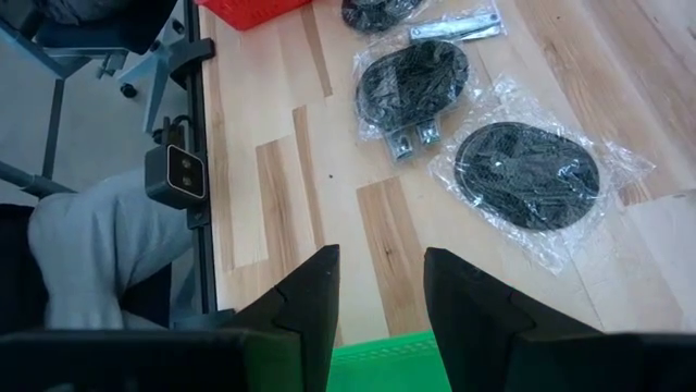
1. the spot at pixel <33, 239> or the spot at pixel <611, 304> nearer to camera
spot at pixel <611, 304>
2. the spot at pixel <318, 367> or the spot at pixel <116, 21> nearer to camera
spot at pixel <318, 367>
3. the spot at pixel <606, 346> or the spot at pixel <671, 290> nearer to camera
spot at pixel <606, 346>
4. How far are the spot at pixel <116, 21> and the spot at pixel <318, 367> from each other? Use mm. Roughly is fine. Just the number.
1380
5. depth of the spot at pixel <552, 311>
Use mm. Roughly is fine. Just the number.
65
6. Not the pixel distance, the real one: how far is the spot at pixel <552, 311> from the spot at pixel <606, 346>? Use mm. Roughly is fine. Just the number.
27
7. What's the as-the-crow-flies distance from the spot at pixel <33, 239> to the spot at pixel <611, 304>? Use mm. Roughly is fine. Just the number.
859
